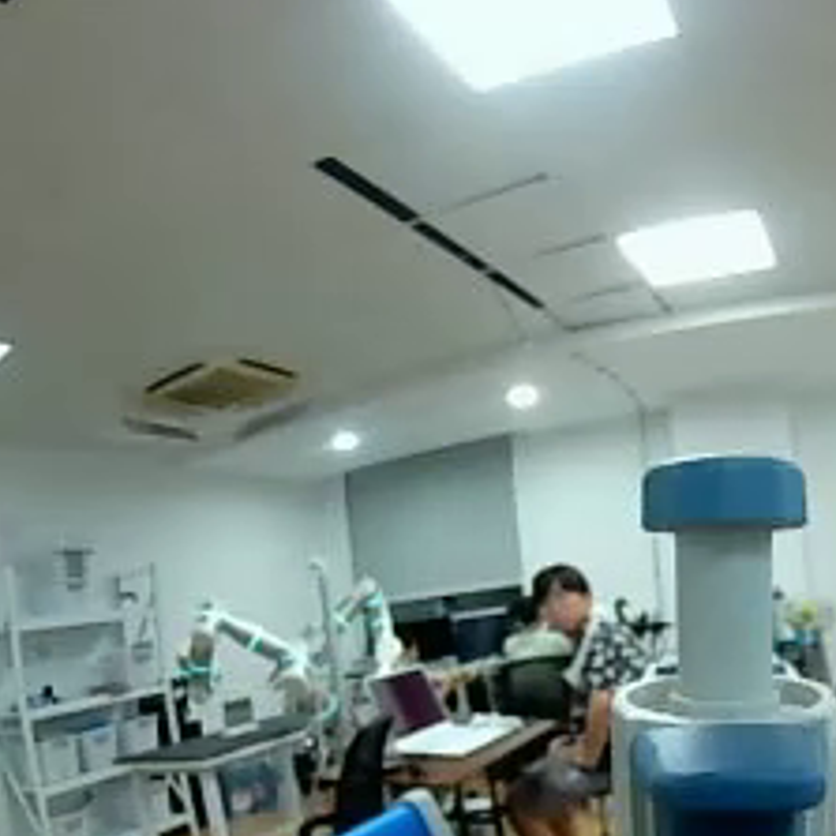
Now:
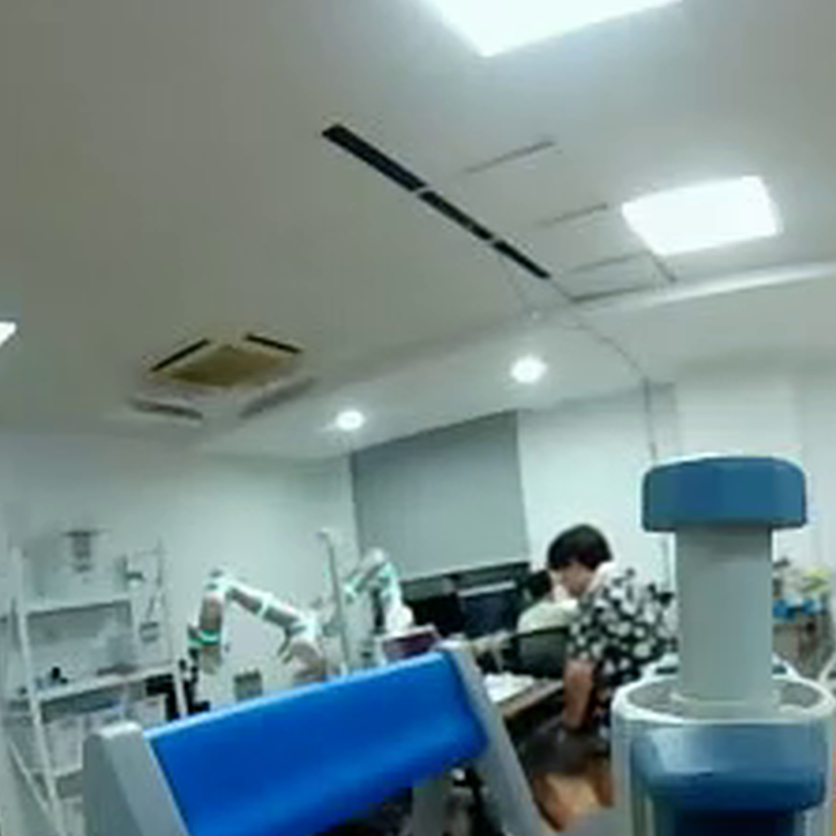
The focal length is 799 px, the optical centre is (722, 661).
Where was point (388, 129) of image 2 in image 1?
[380, 162]
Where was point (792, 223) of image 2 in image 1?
[788, 256]
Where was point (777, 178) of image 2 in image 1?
[774, 212]
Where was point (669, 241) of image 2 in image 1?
[664, 273]
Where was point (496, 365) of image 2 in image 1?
[491, 391]
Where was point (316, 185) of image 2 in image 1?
[308, 216]
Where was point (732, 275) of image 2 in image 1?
[728, 306]
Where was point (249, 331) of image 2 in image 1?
[243, 355]
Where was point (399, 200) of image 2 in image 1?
[392, 231]
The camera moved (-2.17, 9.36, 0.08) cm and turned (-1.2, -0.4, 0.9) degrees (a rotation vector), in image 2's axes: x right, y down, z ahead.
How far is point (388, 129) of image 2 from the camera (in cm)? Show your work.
Same point in image 1: (380, 162)
Lens distortion: too large to triangulate
Depth by eye: about 195.9 cm
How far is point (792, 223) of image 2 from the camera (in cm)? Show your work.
Same point in image 1: (788, 256)
Lens distortion: too large to triangulate
Depth by eye: about 331.0 cm
